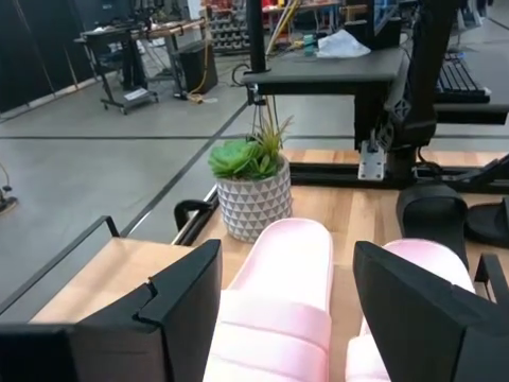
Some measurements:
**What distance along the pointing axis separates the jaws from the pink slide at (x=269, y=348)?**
About 8.5 centimeters.

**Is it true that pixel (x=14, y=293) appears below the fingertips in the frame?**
Yes.

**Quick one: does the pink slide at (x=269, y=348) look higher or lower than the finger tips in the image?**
Lower.

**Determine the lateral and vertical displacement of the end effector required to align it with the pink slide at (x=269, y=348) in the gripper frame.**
Left: 0.2 centimeters, then down: 12.2 centimeters.

